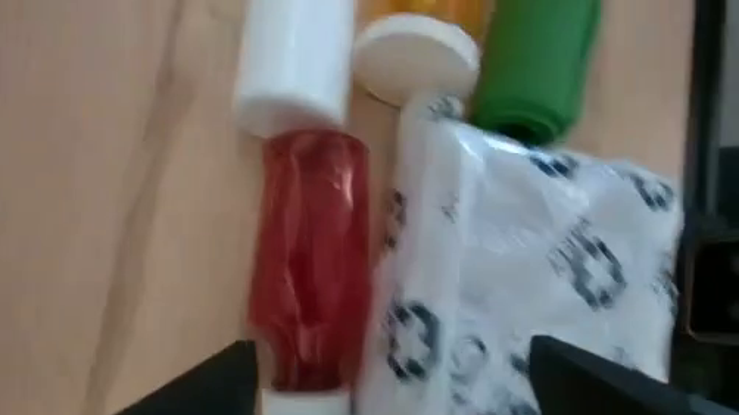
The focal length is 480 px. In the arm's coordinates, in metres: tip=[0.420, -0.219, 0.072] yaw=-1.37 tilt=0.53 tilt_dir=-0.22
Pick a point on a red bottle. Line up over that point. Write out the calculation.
Red bottle: at (309, 289)
Where the gripper would land: (341, 346)
Error right in the image: about -0.012 m
Error up in the image: about 0.019 m
Image right, in the arm's axes = (cos(yaw), sin(yaw)) = (cos(-1.37), sin(-1.37)) = (0.199, -0.980)
Image up, in the arm's axes = (-sin(yaw), cos(yaw)) = (0.980, 0.199)
Move = error right * image right + error up * image up = -0.012 * (0.199, -0.980) + 0.019 * (0.980, 0.199) = (0.016, 0.016) m
Target = tip + move = (0.420, -0.219) + (0.016, 0.016) = (0.436, -0.203) m
Distance to move = sqrt(0.016^2 + 0.016^2) = 0.023 m
Lined up already (within 0.02 m)? 0.023 >= 0.02, so no
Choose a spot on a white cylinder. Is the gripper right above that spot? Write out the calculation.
White cylinder: at (293, 74)
Where the gripper would land: (341, 346)
Error right in the image: about -0.019 m
Error up in the image: about 0.088 m
Image right, in the arm's axes = (cos(yaw), sin(yaw)) = (cos(-1.37), sin(-1.37)) = (0.199, -0.980)
Image up, in the arm's axes = (-sin(yaw), cos(yaw)) = (0.980, 0.199)
Move = error right * image right + error up * image up = -0.019 * (0.199, -0.980) + 0.088 * (0.980, 0.199) = (0.082, 0.036) m
Target = tip + move = (0.420, -0.219) + (0.082, 0.036) = (0.502, -0.183) m
Distance to move = sqrt(0.082^2 + 0.036^2) = 0.090 m
Lined up (within 0.02 m)? 0.090 >= 0.02, so no
